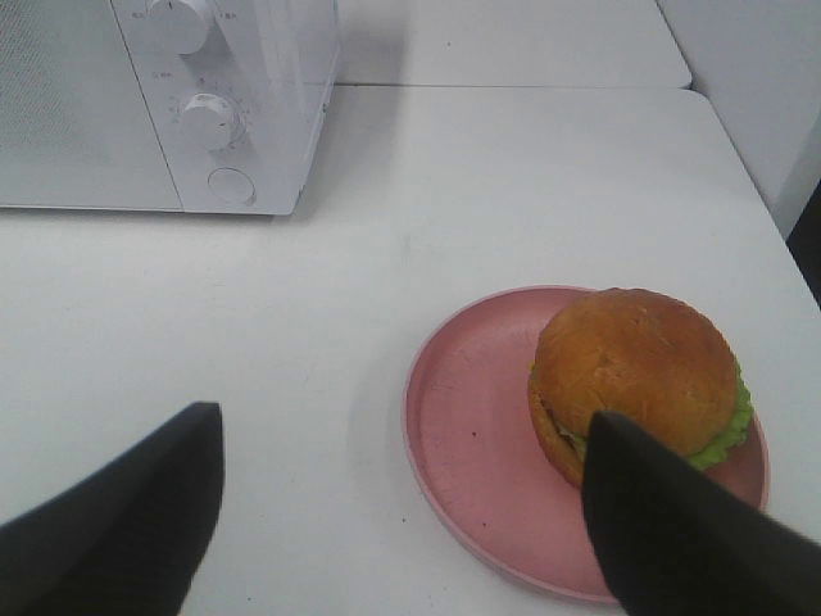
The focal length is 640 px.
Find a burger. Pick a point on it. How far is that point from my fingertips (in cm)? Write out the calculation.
Where the fingertips would meet: pixel (411, 450), depth: about 12.0 cm
Burger: pixel (635, 366), depth: about 31.2 cm
Forward = object depth - fingertip depth = 31.2 - 12.0 = 19.2 cm
Right of the fingertips: about 10.9 cm
Down from the fingertips: about 0.9 cm
Total distance = sqrt(forward^2 + right^2 + down^2) = sqrt(19.2^2 + 10.9^2 + 0.9^2) = 22.1 cm
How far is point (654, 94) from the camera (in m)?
0.670
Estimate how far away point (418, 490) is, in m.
0.374
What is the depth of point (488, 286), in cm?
48.7
